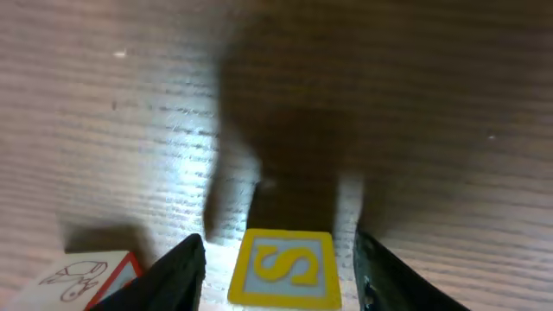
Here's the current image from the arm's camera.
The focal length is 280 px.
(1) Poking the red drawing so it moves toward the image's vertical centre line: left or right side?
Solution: Left
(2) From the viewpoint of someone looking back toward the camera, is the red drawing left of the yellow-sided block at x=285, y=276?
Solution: No
